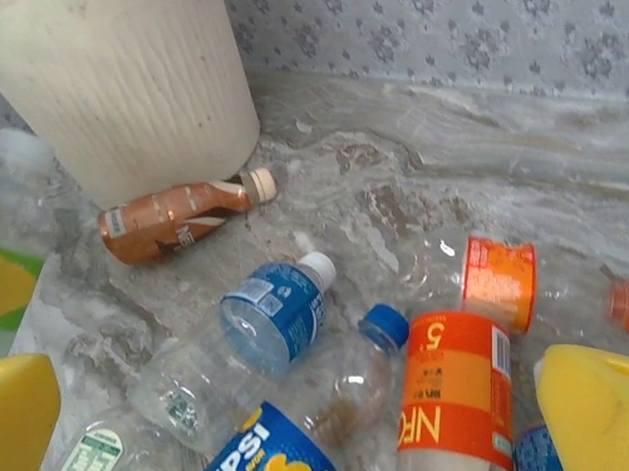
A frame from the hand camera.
In a y-up frame laid over the photo, is the y component of the offset vector from the bottle at 298,438 toward the white cap at 314,261 negative or positive?
positive
In a camera frame with z pointing forward, is the z-offset from the white cap at 314,261 to the bottle at 298,438 negative or positive?
negative
